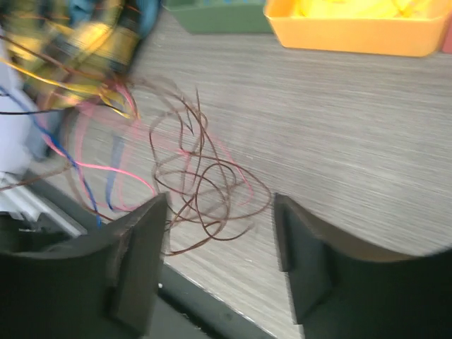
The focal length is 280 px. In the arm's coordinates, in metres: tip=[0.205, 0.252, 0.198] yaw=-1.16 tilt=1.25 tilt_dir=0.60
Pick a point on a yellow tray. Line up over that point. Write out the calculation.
Yellow tray: pixel (417, 35)
Spot straight below the gripper: (304, 234)
Offset right in the image ≈ 0.132 m
Offset up in the image ≈ 0.176 m
Image right, in the arm's axes = (cos(yaw), sin(yaw)) = (cos(-1.16), sin(-1.16)) = (0.399, -0.917)
Image up, in the arm's axes = (-sin(yaw), cos(yaw)) = (0.917, 0.399)
Move = offset right × image right + offset up × image up = 0.132 × (0.399, -0.917) + 0.176 × (0.917, 0.399) = (0.214, -0.051) m
Target = tip + move = (0.205, 0.252) + (0.214, -0.051) = (0.419, 0.201) m
Distance to move = √(0.214² + (-0.051)²) = 0.220 m
Lined up before moving (within 0.02 m)? 0.220 ≥ 0.02, so no
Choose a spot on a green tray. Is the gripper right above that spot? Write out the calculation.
Green tray: pixel (205, 17)
Spot straight below the gripper: (304, 234)
Offset right in the image ≈ -0.104 m
Offset up in the image ≈ 0.306 m
Image right, in the arm's axes = (cos(yaw), sin(yaw)) = (cos(-1.16), sin(-1.16)) = (0.399, -0.917)
Image up, in the arm's axes = (-sin(yaw), cos(yaw)) = (0.917, 0.399)
Move = offset right × image right + offset up × image up = -0.104 × (0.399, -0.917) + 0.306 × (0.917, 0.399) = (0.239, 0.217) m
Target = tip + move = (0.205, 0.252) + (0.239, 0.217) = (0.444, 0.469) m
Distance to move = √(0.239² + 0.217²) = 0.323 m
Lined up (within 0.02 m)? 0.323 ≥ 0.02, so no
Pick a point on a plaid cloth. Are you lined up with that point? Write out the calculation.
Plaid cloth: pixel (97, 46)
Spot straight below the gripper: (304, 234)
Offset right in the image ≈ -0.287 m
Offset up in the image ≈ 0.302 m
Image right, in the arm's axes = (cos(yaw), sin(yaw)) = (cos(-1.16), sin(-1.16)) = (0.399, -0.917)
Image up, in the arm's axes = (-sin(yaw), cos(yaw)) = (0.917, 0.399)
Move = offset right × image right + offset up × image up = -0.287 × (0.399, -0.917) + 0.302 × (0.917, 0.399) = (0.162, 0.384) m
Target = tip + move = (0.205, 0.252) + (0.162, 0.384) = (0.367, 0.636) m
Distance to move = √(0.162² + 0.384²) = 0.417 m
Lined up (within 0.02 m)? 0.417 ≥ 0.02, so no
